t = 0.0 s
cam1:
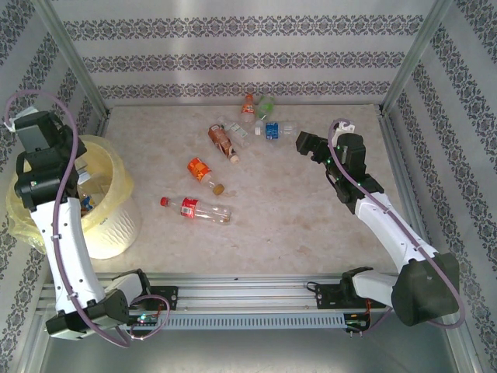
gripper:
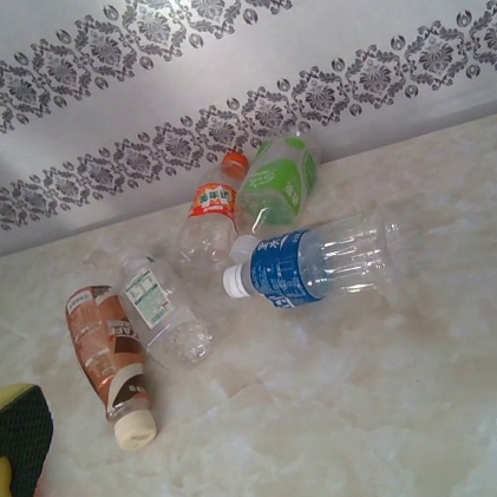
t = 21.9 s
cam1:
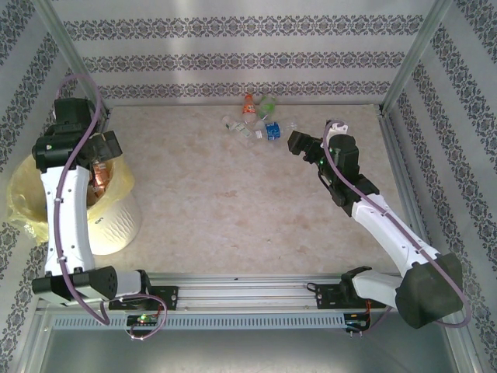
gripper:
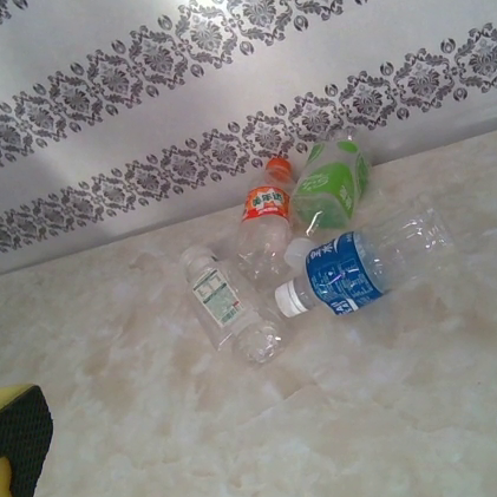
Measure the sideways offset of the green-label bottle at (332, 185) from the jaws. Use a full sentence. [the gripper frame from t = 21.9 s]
The side-to-side move that centers the gripper on the green-label bottle at (332, 185) is 5.8 centimeters right.
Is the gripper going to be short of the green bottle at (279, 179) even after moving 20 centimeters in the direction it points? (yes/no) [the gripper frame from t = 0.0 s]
yes
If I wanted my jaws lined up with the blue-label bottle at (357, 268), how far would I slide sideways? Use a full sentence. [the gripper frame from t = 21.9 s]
To be in line with the blue-label bottle at (357, 268), the fingertips should slide 6.6 centimeters right.
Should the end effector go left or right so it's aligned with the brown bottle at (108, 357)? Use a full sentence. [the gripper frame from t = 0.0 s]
Measured against the claw, the brown bottle at (108, 357) lies left.
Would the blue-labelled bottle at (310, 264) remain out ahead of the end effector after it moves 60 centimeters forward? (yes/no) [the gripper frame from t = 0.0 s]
no
